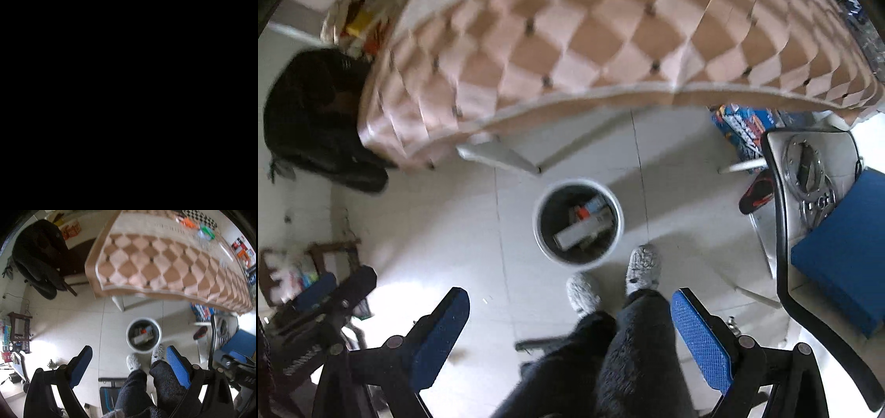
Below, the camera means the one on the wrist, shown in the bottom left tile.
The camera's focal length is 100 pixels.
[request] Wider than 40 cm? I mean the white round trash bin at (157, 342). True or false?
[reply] False.
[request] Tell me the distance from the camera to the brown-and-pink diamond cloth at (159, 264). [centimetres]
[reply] 21.1
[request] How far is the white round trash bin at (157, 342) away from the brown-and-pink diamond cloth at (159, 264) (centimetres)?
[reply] 53.6
